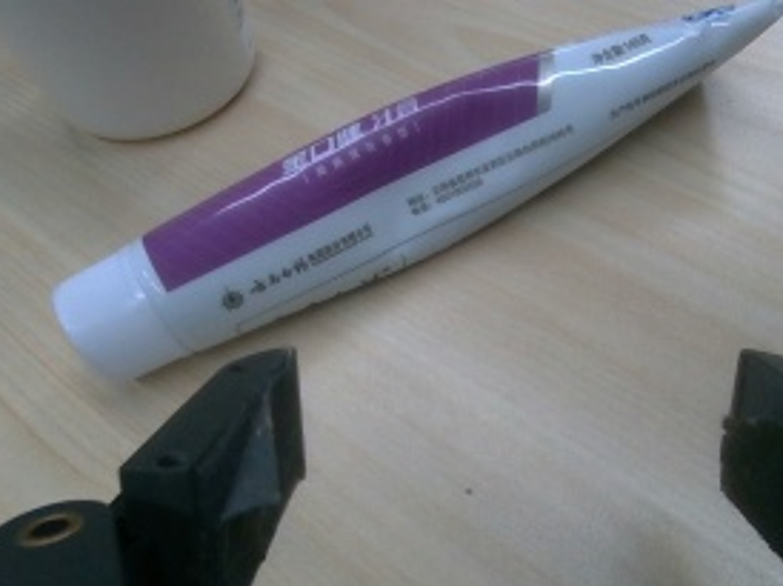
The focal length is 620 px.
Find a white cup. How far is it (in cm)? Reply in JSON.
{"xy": [138, 64], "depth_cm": 18.0}
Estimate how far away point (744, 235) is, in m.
0.164
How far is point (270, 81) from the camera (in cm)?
21.5
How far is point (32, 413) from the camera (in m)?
0.154
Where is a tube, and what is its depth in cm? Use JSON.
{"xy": [370, 198], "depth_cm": 14.9}
